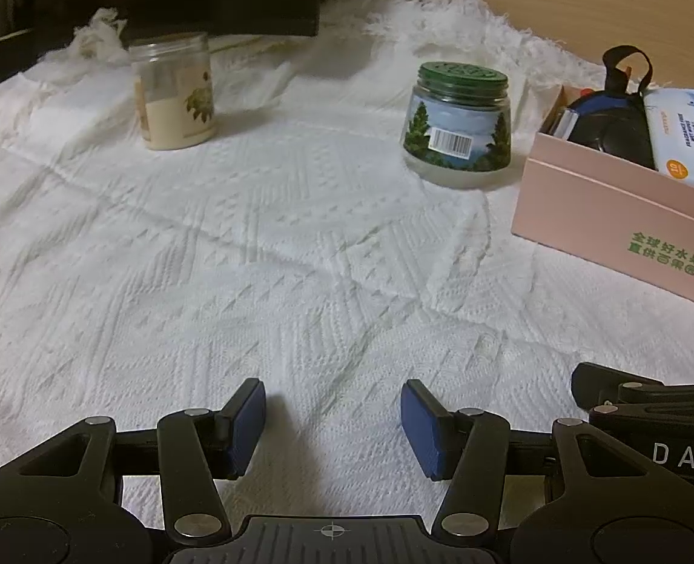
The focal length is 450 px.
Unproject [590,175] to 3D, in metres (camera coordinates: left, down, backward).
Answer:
(-0.138, -0.060, -0.224)

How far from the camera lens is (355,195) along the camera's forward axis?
302 millimetres

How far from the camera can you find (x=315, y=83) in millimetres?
479

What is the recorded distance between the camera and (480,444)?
8.9 cm

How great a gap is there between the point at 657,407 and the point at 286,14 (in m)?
0.472

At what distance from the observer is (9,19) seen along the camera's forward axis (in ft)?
2.204

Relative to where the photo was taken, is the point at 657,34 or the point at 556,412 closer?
the point at 556,412

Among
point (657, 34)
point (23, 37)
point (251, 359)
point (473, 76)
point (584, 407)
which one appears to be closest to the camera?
point (584, 407)

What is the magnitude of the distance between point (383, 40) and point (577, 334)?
387 millimetres

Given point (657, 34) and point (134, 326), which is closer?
point (134, 326)

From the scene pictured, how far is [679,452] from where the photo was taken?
88 millimetres

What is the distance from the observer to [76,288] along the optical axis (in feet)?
0.709

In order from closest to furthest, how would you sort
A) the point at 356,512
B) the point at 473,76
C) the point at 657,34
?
1. the point at 356,512
2. the point at 473,76
3. the point at 657,34

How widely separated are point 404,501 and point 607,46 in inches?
18.90

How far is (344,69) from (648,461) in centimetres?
48.7

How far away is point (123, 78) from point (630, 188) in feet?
1.736

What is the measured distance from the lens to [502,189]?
0.318m

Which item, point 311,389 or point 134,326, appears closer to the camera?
point 311,389

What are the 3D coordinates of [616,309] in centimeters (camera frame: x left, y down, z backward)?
(-14.4, 1.4, -21.1)

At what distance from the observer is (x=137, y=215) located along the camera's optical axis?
10.96 inches

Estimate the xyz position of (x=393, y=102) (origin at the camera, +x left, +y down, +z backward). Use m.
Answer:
(-0.050, -0.189, -0.451)

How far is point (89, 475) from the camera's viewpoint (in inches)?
2.60

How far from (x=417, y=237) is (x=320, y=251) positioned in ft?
0.190
